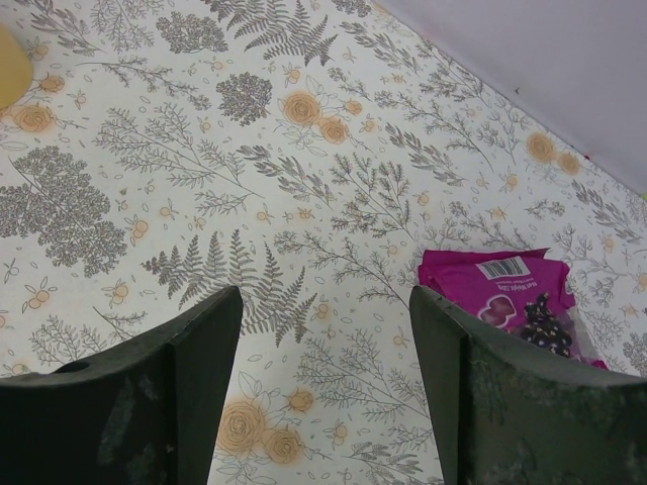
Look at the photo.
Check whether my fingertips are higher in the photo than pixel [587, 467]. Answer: yes
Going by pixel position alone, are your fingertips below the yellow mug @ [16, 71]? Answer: yes
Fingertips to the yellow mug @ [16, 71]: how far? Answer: about 38.3 centimetres
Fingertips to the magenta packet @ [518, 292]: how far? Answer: about 26.2 centimetres
